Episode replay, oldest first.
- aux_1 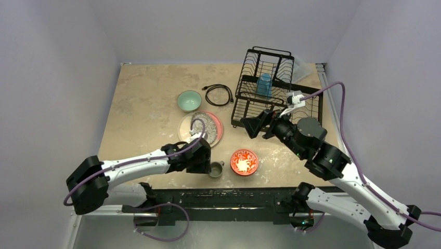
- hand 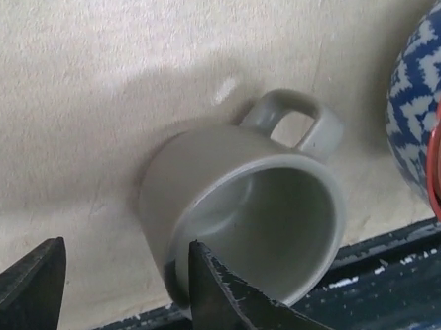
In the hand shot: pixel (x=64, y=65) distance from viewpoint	14.4 cm
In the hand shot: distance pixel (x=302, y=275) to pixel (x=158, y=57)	9.8 cm
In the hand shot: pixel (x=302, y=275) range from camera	16.6 cm
